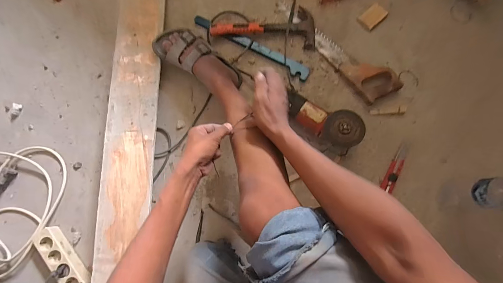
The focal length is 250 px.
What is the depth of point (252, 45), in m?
0.753
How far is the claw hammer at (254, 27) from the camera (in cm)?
75.8
